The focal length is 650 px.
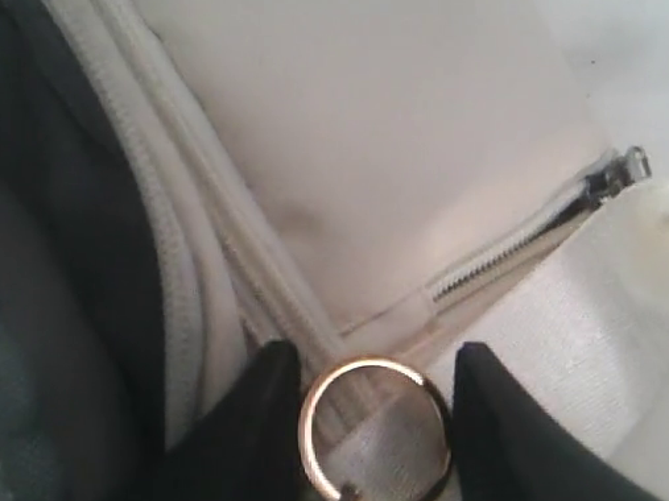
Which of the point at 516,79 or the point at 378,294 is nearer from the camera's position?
the point at 378,294

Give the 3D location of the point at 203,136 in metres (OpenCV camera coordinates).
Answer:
(-0.023, -0.020, 0.116)

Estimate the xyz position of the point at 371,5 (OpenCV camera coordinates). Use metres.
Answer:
(0.008, -0.052, 0.135)

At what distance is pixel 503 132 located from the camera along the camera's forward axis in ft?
0.469

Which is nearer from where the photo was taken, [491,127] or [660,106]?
[491,127]

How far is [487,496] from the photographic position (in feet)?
0.234

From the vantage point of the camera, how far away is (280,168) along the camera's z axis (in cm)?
12.2

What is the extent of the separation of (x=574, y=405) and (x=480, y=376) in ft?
0.117

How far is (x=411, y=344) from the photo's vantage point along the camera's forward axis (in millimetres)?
125

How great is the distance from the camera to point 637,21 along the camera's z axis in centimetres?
20.3

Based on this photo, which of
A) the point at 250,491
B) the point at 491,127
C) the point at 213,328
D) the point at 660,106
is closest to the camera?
the point at 250,491

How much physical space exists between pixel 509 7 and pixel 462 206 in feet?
0.185

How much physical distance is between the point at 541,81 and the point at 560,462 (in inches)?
4.18

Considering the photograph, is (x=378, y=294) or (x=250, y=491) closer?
(x=250, y=491)

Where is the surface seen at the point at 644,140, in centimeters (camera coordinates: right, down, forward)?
(10.6, -3.8, 21.7)

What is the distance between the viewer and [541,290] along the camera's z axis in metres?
0.124

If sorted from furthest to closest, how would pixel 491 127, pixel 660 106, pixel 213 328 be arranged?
pixel 660 106 > pixel 491 127 > pixel 213 328

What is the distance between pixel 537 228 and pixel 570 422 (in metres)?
0.043

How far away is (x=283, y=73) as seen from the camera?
123 mm

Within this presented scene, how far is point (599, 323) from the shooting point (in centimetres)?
12.7

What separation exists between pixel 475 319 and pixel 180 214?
0.058 meters

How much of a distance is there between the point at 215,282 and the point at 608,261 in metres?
0.082

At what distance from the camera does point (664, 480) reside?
0.444 ft
